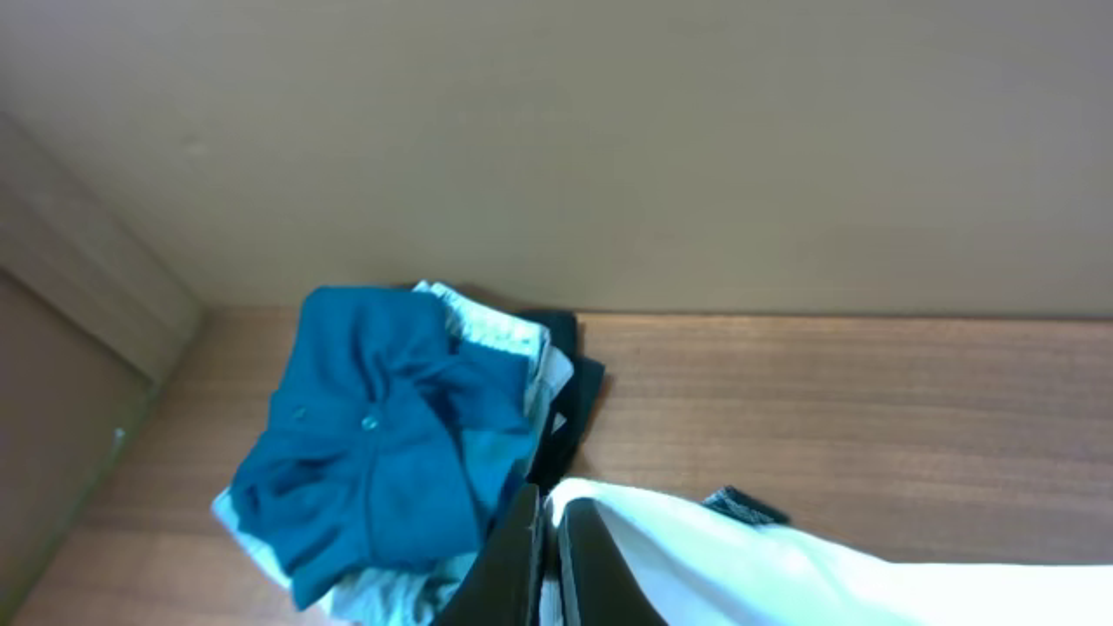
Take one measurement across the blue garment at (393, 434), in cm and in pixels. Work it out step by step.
True span ≈ 24.1 cm
Edges: (333, 585), (444, 307)
Apparent span = sqrt((444 - 333)^2 + (585 - 307)^2) = 299 px
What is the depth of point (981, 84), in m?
0.35
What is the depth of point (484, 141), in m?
0.45
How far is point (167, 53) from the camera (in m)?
0.43
